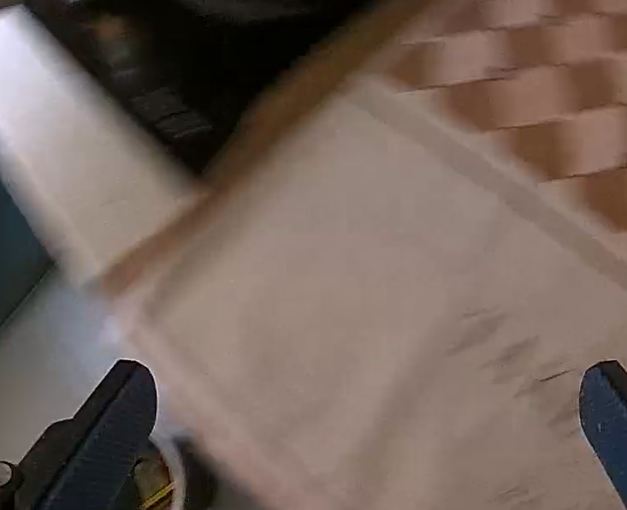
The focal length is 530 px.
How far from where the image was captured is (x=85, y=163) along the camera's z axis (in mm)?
379

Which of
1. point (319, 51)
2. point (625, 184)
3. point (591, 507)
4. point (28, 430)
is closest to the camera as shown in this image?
point (591, 507)

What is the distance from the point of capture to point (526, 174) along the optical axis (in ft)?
1.050

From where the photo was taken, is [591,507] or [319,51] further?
[319,51]

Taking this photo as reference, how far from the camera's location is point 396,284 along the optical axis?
0.306 m

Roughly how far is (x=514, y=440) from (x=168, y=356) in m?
0.210

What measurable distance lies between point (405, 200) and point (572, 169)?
11.9 centimetres

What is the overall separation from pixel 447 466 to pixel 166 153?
0.926 ft

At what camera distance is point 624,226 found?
0.296 metres

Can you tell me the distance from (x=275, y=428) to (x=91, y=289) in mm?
161

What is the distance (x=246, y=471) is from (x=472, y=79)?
30.8 centimetres

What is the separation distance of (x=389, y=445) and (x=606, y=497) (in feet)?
0.434

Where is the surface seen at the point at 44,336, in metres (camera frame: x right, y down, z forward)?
(-0.674, 0.215, 1.164)

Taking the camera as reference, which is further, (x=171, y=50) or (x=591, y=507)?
(x=171, y=50)

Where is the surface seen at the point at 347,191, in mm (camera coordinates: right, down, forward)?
(22, -41, 333)

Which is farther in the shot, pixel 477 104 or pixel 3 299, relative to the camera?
pixel 3 299

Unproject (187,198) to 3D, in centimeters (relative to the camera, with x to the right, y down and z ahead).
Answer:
(-8.7, -3.8, 34.9)

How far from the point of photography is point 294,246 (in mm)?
323

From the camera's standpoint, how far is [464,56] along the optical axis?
1.185 ft

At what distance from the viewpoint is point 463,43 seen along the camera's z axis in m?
0.366

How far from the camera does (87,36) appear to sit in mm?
435

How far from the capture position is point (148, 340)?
1.035ft

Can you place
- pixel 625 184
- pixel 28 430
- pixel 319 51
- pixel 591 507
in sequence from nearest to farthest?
1. pixel 591 507
2. pixel 625 184
3. pixel 319 51
4. pixel 28 430
